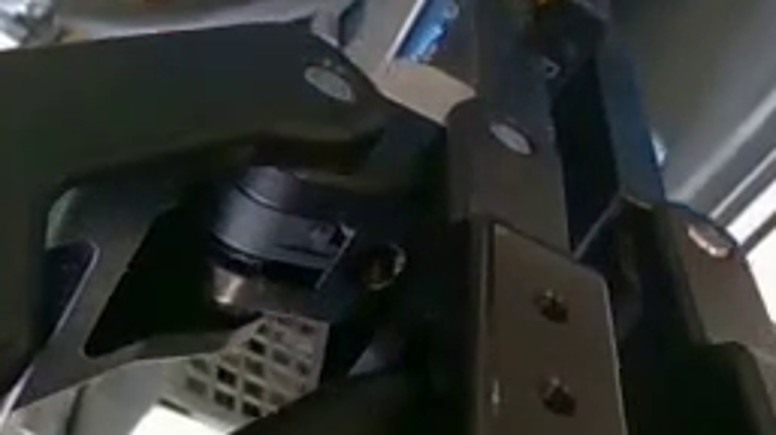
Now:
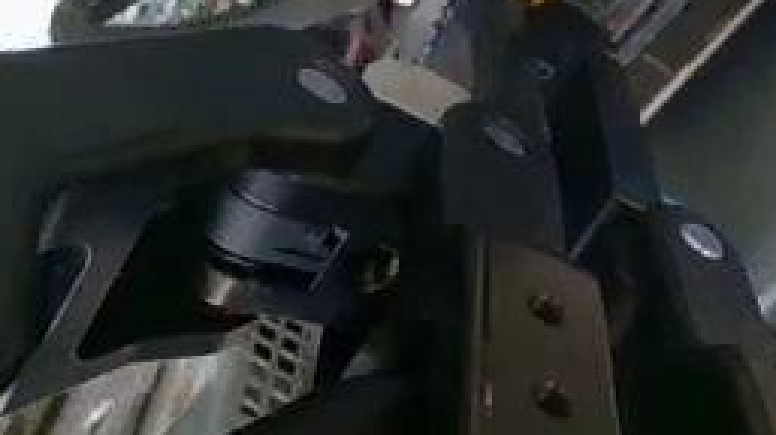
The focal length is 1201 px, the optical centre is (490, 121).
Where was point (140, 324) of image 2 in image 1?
on the gripper
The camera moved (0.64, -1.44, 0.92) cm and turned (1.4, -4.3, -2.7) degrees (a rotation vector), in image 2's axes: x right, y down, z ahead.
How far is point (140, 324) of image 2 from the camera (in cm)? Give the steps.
Match in image 1: it moves with the camera, so can't triangulate
Depth by eye ≈ 10.2 cm
